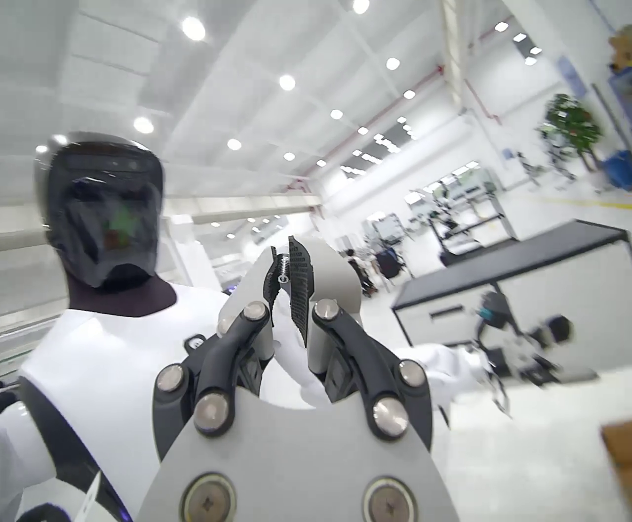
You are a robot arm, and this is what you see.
Q1. Camera-wise, the ceiling lights near (286, 81) or pixel (107, 214), which is closer? Use a full sentence.
A1. Weighing the ceiling lights near (286, 81) against pixel (107, 214) for camera distance, the nearer is pixel (107, 214).

Q2. Range to pixel (338, 14) in feet? Use a full sentence.
A2. The distance between the lens and pixel (338, 14) is 11.1 feet.

Q3. In this picture, how far from the camera is pixel (150, 288) in feet? Use a full sentence.
A3. The estimated depth of pixel (150, 288) from the camera is 1.3 feet.

Q4. Which has the lower depth value, pixel (408, 253) or pixel (195, 371)? Use a full sentence.
A4. Comparing how far pixel (408, 253) and pixel (195, 371) are from the camera, the nearer is pixel (195, 371).

Q5. Give me the depth of pixel (280, 185). [feet] Use a full sentence.
A5. Relative to the camera, pixel (280, 185) sits at a depth of 24.3 feet.

